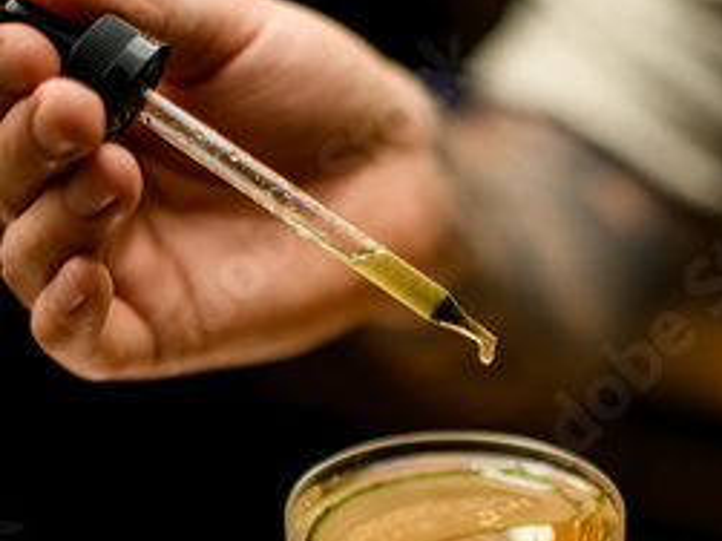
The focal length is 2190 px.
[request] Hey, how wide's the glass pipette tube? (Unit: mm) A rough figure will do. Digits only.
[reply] 7
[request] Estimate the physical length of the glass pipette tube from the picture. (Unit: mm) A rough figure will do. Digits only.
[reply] 86
